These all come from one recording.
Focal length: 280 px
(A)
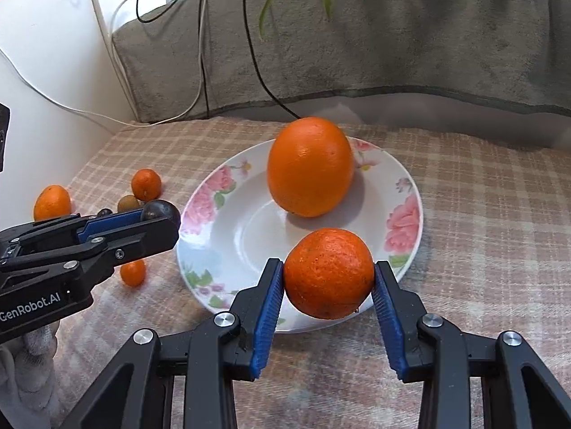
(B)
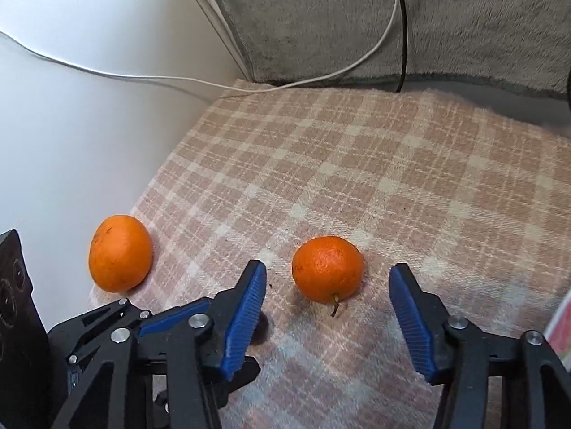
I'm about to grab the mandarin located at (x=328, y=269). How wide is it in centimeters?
3.7 cm

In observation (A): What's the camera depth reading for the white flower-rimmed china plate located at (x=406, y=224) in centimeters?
17.3 cm

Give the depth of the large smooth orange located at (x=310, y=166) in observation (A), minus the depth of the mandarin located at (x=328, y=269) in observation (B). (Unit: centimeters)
5.3 cm

